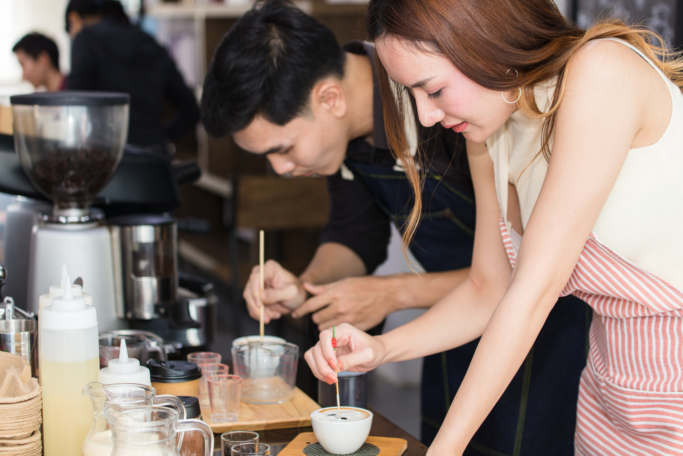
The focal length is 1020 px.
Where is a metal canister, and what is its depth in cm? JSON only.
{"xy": [146, 263], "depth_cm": 162.9}
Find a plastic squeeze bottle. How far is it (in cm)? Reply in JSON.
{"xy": [54, 295], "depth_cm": 127.8}
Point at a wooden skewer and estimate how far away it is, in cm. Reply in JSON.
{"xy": [261, 280], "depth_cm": 159.1}
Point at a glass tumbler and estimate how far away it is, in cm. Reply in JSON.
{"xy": [266, 371], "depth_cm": 146.0}
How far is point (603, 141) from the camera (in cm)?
124.5
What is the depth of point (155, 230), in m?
1.630
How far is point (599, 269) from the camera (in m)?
1.375
